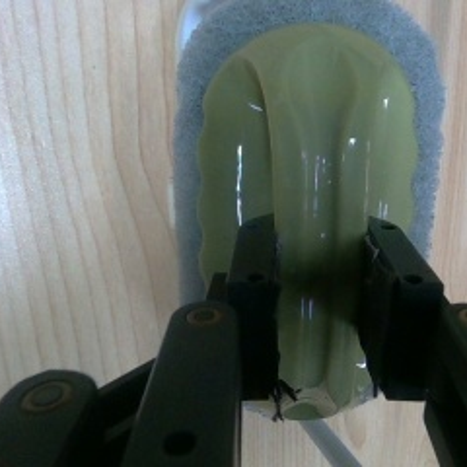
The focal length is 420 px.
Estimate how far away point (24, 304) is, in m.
0.148
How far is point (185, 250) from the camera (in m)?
0.156
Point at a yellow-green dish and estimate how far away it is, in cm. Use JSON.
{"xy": [310, 143], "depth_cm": 9.2}
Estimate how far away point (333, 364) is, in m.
0.100
